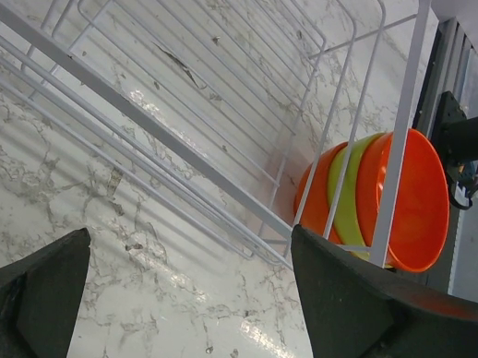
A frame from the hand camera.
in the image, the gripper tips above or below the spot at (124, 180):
Below
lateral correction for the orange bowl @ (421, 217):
Right 20.0 centimeters
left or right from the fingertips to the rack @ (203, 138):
Right
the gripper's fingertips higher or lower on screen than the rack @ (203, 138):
Lower
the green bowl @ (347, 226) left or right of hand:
Right
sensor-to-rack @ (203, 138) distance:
30.5 centimeters
